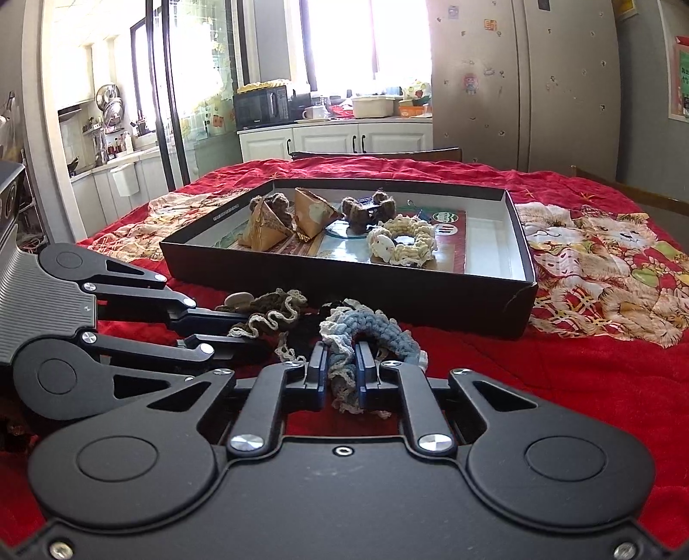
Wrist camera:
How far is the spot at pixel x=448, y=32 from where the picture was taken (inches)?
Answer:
40.2 inches
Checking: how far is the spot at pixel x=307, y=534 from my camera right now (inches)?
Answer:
1.4 inches
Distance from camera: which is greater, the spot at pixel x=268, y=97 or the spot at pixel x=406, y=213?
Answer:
the spot at pixel x=268, y=97
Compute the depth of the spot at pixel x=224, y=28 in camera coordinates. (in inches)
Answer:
70.5 inches
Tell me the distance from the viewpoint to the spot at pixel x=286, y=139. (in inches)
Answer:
75.8 inches
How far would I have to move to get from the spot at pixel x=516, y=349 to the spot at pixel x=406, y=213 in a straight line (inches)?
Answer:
8.8 inches
